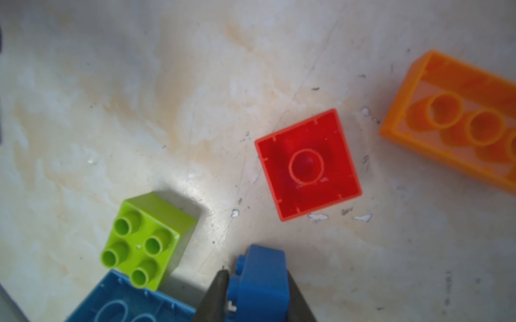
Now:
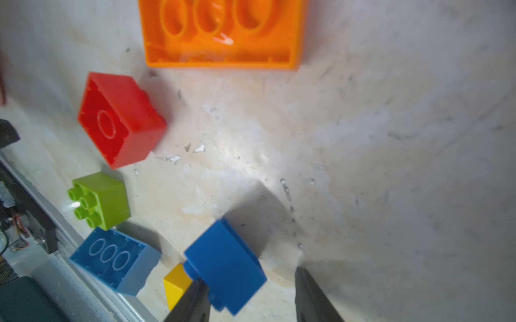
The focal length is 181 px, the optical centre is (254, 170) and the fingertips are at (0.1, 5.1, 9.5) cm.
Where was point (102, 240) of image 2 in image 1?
[122, 303]
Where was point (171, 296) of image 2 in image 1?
out of view
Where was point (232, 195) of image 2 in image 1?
[380, 275]
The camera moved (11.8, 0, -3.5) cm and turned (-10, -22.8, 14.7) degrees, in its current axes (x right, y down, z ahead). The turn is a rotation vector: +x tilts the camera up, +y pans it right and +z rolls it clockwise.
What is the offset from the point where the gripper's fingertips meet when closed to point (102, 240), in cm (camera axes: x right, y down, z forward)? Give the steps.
Match in image 1: (122, 303)
Lens distortion: small
Corrected for the turn = (122, 303) rotated by (10, 22.8, -14.7) degrees = (242, 260)
Shift in x = 242 - 102 = 140 px
Pixels from centre = 242 - 254 = -12 px
Depth = (focal length * move right - pixels from centre * move ahead) / shift = (181 * 11.8 - (-12) * (-3.5)) / 140 = (2135.8 - 42) / 140 = 2093.8 / 140 = 15.0 cm
Right of the camera: about -12.6 cm
Down from the camera: about 5.4 cm
From the fingertips = (right, down, depth) - fingertips = (-12.6, 5.4, 15.0) - (0.1, 5.1, 9.5) = (-12.7, 0.3, 5.5) cm
Would the fingertips close on that exact spot? no
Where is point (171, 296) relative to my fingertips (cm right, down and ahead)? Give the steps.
Match in image 1: out of view, so can't triangulate
Depth: about 13.5 cm
Right of the camera: about -6.2 cm
Down from the camera: about 8.8 cm
From the fingertips = (right, down, depth) - fingertips = (-6.2, 8.8, 13.5) - (0.1, 5.1, 9.5) = (-6.3, 3.7, 4.0) cm
Would the fingertips close on that exact spot? no
